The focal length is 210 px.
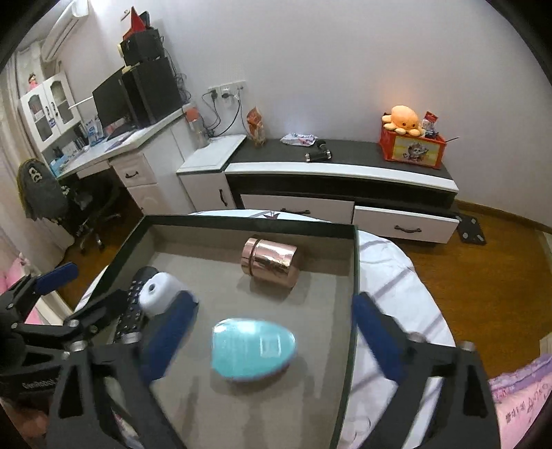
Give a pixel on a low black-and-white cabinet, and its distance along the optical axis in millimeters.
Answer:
(338,180), 898 millimeters

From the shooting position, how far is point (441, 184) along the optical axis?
740 mm

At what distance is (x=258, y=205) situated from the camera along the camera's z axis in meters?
1.143

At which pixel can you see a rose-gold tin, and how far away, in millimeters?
(271,262), 203 millimeters

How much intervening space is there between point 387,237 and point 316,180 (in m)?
0.512

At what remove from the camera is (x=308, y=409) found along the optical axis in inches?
5.28

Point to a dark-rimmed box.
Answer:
(348, 311)

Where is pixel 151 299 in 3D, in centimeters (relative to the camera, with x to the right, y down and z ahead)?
(-11.3, 5.9, 17.1)

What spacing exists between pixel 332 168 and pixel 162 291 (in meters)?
0.886

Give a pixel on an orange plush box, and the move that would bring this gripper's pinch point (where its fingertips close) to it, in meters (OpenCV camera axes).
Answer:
(410, 138), offset (0.646, -0.497, 0.635)

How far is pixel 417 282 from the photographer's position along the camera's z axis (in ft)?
0.651

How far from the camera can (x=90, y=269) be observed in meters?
1.290

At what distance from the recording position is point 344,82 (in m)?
0.838

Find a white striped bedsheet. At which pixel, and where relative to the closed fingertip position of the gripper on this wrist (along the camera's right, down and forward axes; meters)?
(390, 276), offset (0.130, 0.008, 0.080)

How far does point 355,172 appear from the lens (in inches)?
33.82

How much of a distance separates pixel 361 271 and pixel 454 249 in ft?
4.028

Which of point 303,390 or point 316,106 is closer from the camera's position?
point 303,390

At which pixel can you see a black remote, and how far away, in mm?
(132, 311), 205 mm

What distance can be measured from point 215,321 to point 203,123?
4.192 ft

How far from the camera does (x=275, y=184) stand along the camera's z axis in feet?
3.313

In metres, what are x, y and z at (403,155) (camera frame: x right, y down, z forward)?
(0.642, -0.397, 0.847)

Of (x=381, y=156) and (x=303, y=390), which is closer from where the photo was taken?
(x=303, y=390)

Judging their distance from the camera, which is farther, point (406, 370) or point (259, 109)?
point (259, 109)
